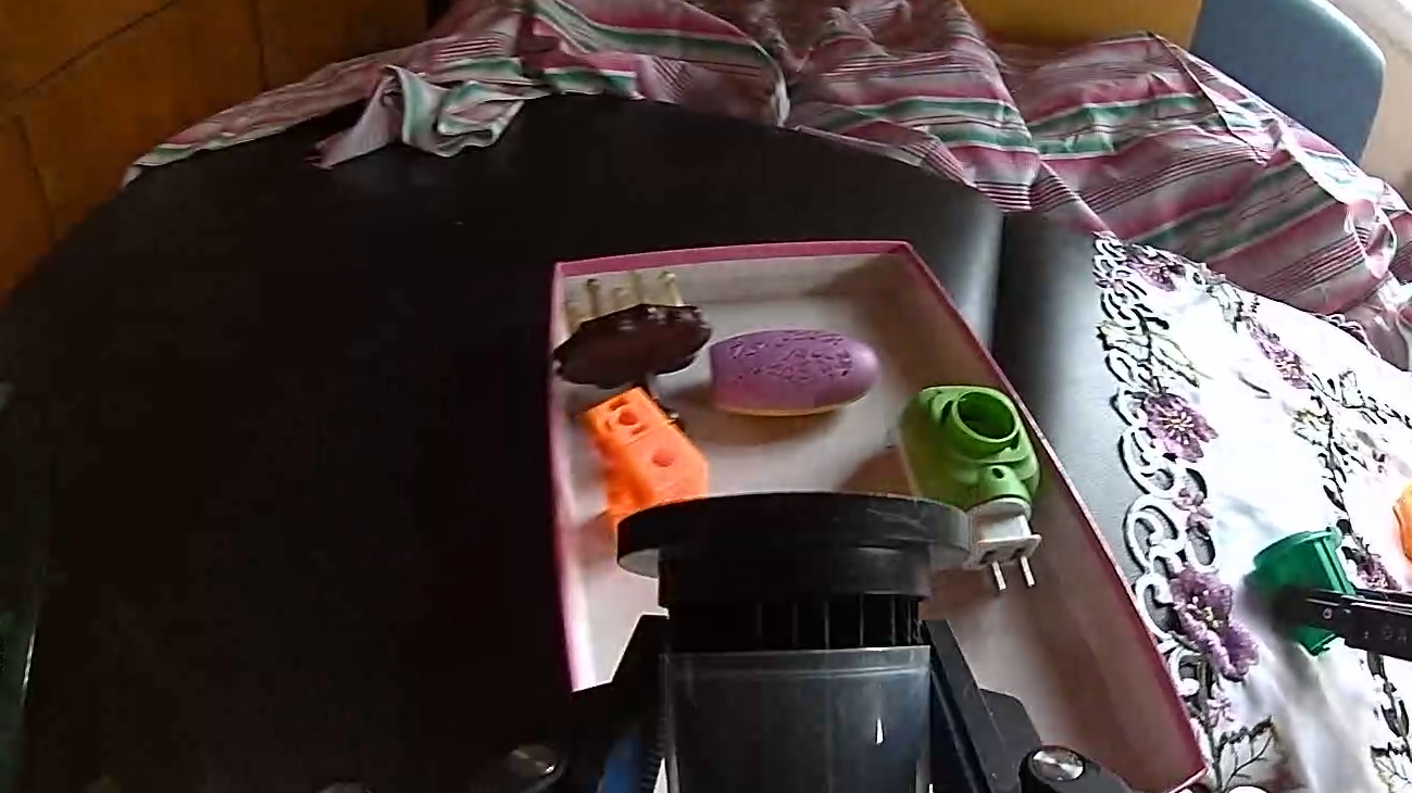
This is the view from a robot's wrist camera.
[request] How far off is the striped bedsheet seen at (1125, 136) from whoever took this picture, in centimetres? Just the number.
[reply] 64.6
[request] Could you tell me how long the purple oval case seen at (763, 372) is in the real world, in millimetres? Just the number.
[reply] 72
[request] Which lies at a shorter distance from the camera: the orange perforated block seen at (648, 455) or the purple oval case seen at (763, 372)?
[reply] orange perforated block
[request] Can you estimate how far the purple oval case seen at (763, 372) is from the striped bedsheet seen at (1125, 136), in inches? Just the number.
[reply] 25.3
